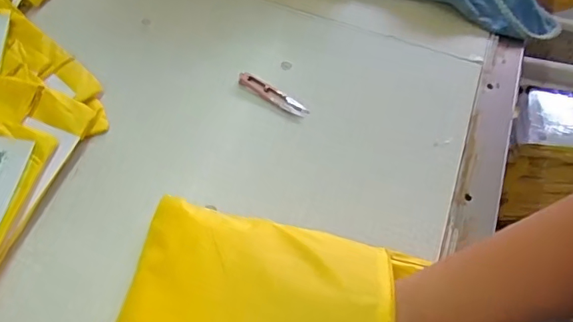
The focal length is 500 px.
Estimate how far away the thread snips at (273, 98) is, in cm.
63.8
